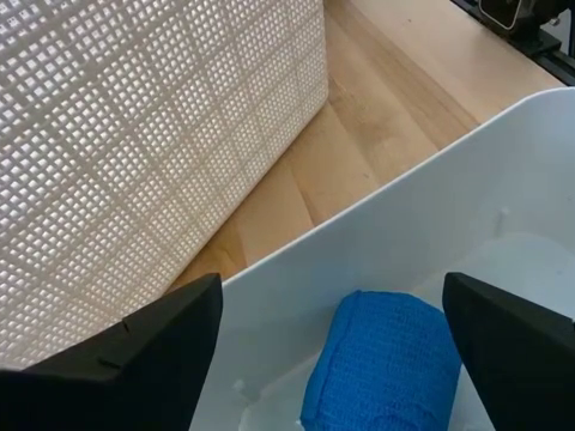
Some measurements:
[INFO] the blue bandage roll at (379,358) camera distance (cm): 13.2
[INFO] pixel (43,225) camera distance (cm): 14.6
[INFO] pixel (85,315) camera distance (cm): 17.8
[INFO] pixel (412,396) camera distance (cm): 12.3
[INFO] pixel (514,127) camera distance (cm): 14.5
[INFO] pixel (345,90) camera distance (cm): 29.4
